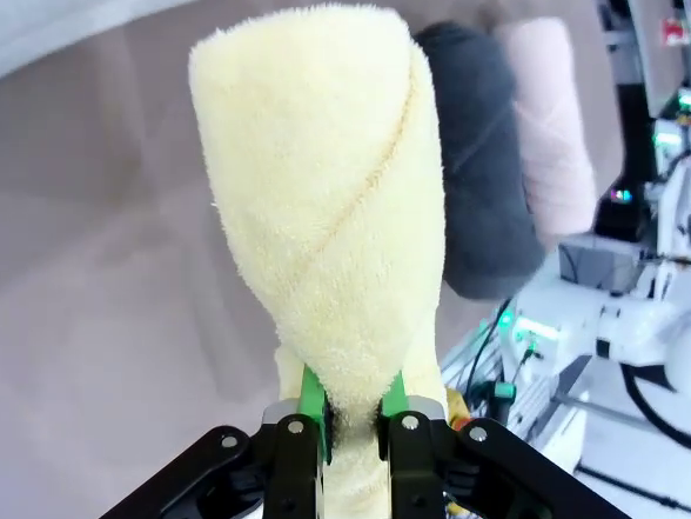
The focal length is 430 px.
> distance camera the point at x=397, y=271
[1] 108 millimeters [2] 63 millimeters
[1] 108 millimeters
> is the point at x=289, y=313 nearer to camera compared to the point at x=565, y=295
[1] Yes [2] No
[1] Yes
> Can you estimate how far the point at x=538, y=324 is from the point at x=397, y=334?
[1] 1188 millimeters [2] 646 millimeters
[2] 646 millimeters
> How far back from the lens is the point at x=538, y=324?
[1] 671 millimeters [2] 1203 millimeters
[1] 671 millimeters
> Please report the distance between the lens and the point at x=74, y=423.
[1] 395 millimeters [2] 192 millimeters [3] 94 millimeters
[2] 192 millimeters
> What is the distance between the camera and the point at x=397, y=334?
[1] 56 millimeters [2] 114 millimeters [3] 469 millimeters [4] 231 millimeters
[2] 114 millimeters
> For this image, determine the depth of the point at x=494, y=95.
[1] 248 millimeters [2] 164 millimeters
[1] 248 millimeters
